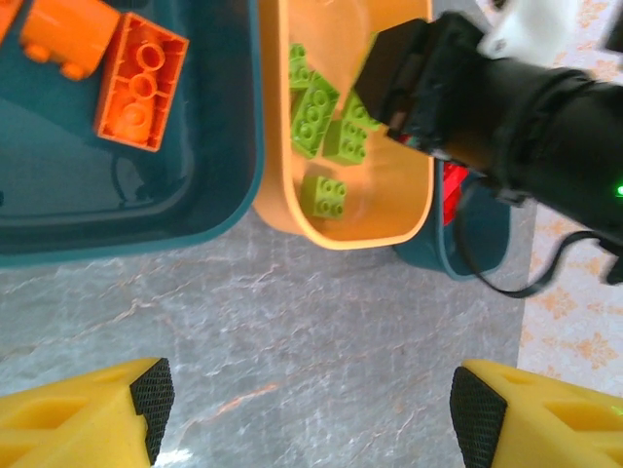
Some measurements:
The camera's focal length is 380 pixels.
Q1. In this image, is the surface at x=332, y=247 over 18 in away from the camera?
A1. no

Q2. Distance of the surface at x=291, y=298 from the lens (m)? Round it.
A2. 0.32

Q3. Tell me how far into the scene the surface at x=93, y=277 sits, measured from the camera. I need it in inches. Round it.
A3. 9

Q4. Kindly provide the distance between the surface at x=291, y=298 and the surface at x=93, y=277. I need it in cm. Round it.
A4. 15

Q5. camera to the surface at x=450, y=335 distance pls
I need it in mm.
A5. 496

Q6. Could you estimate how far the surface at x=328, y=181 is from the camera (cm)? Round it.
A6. 31

